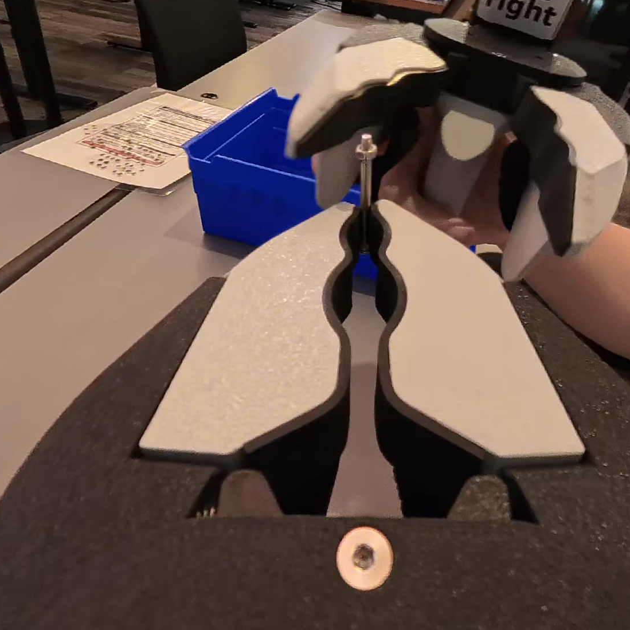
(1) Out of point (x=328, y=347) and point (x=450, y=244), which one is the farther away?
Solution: point (x=450, y=244)
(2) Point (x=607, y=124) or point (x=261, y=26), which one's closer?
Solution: point (x=607, y=124)
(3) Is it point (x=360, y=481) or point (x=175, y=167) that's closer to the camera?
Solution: point (x=360, y=481)
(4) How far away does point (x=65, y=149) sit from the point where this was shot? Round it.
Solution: 61 centimetres
